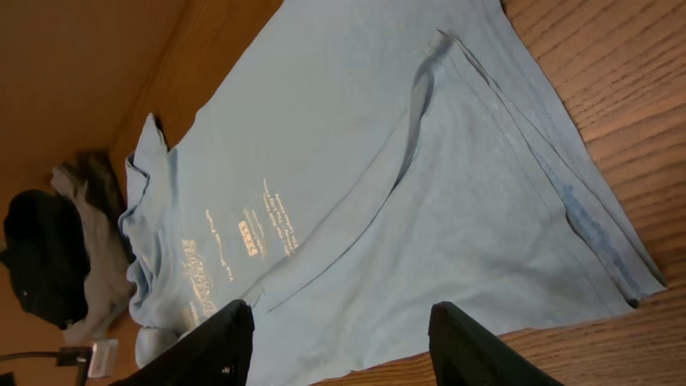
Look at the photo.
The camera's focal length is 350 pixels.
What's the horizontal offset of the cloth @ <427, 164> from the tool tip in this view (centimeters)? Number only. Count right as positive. 6.3
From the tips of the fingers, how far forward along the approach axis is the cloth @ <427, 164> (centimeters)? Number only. 17.0
